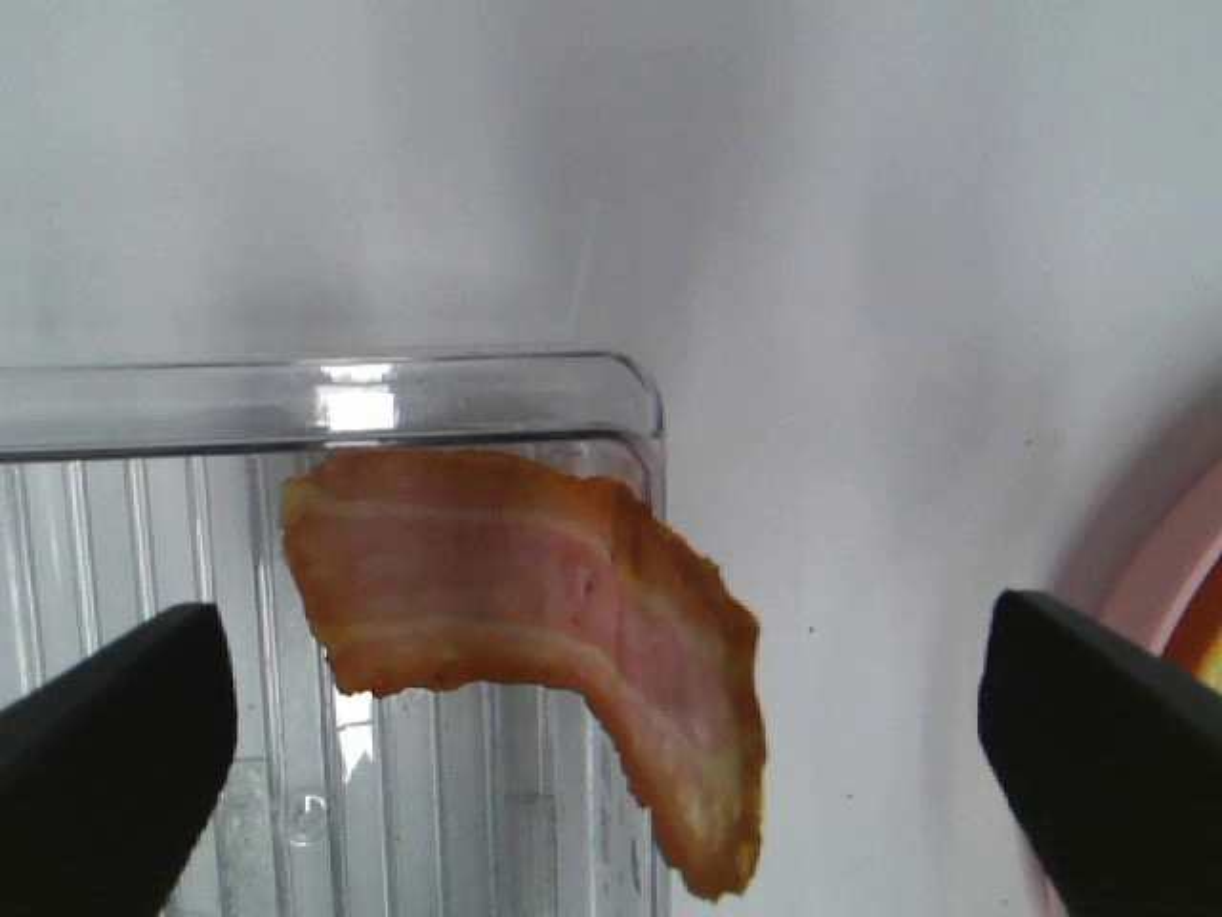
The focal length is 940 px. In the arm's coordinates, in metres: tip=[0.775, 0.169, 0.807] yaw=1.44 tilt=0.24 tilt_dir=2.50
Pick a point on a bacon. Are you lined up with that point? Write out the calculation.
Bacon: at (535, 612)
Where the gripper would land: (563, 534)
Offset right in the picture ≈ -0.005 m
Offset up in the picture ≈ -0.017 m
Picture right, in the arm's axes = (cos(yaw), sin(yaw)) = (cos(1.44), sin(1.44)) = (0.130, 0.991)
Picture up, in the arm's axes = (-sin(yaw), cos(yaw)) = (-0.991, 0.130)
Move = offset right × picture right + offset up × picture up = -0.005 × (0.130, 0.991) + (-0.017) × (-0.991, 0.130) = (0.016, -0.007) m
Target = tip + move = (0.775, 0.169) + (0.016, -0.007) = (0.791, 0.162) m
Distance to move = √(0.016² + (-0.007)²) = 0.017 m
Lined up (within 0.02 m)? 0.017 < 0.02, so yes
